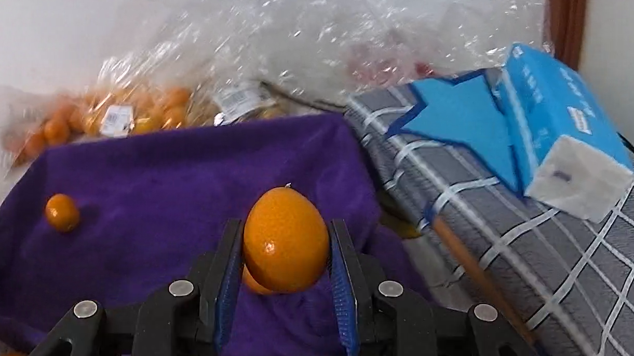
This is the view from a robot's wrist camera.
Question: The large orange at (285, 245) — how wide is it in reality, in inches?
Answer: 1.2 in

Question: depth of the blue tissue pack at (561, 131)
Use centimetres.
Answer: 13.7 cm

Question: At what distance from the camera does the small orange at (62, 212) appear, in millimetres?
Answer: 217 mm

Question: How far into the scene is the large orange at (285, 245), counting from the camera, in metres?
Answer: 0.101 m

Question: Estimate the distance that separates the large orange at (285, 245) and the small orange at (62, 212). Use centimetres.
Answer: 22.1 cm

